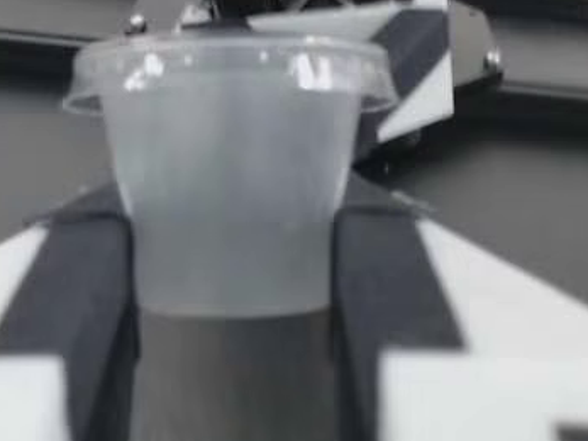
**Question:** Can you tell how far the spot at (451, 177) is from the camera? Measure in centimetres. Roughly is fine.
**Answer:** 52 cm

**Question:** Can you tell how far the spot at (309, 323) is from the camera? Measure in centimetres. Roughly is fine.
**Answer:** 41 cm

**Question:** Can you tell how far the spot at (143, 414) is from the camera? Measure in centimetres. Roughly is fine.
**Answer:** 35 cm

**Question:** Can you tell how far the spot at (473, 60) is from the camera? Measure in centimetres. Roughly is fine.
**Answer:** 56 cm

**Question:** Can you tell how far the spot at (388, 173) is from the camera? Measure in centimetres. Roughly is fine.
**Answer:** 51 cm

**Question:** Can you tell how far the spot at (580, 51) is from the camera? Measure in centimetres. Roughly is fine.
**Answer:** 66 cm

